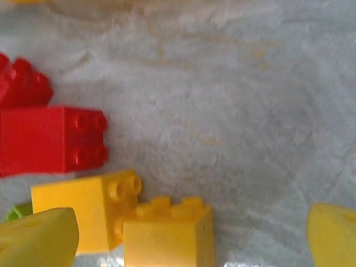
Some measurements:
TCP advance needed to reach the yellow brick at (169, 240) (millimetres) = 14
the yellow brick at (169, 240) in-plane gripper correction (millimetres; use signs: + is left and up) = 9, -25
